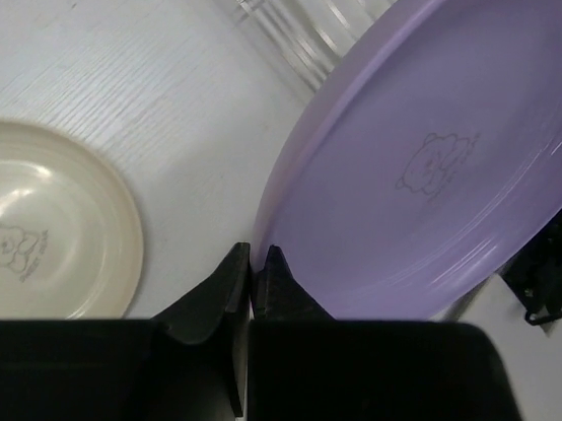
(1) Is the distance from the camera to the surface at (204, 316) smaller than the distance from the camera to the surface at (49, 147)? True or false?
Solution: true
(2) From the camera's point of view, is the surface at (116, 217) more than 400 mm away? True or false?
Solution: false
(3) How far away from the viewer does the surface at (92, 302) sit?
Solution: 331 mm
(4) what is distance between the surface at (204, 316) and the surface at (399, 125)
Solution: 100 mm
